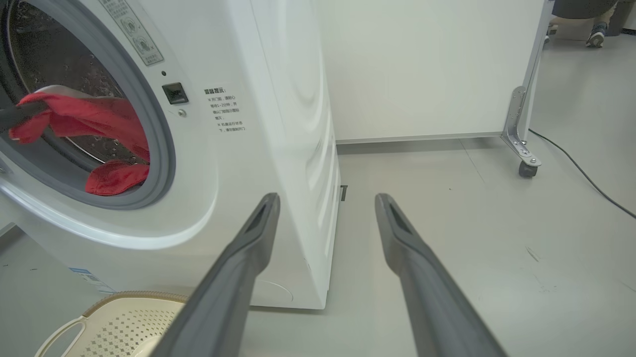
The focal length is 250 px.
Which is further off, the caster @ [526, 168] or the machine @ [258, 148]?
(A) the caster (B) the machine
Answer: A
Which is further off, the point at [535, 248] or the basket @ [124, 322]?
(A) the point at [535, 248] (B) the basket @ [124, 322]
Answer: A
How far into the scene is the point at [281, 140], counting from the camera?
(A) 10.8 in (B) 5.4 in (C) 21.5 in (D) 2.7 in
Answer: A
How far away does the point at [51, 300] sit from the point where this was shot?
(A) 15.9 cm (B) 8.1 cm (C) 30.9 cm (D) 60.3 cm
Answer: D
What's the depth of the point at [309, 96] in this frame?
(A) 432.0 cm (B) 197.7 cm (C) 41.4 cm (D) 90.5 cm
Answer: C
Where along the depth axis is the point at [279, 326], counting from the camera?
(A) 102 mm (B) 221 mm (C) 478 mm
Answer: C
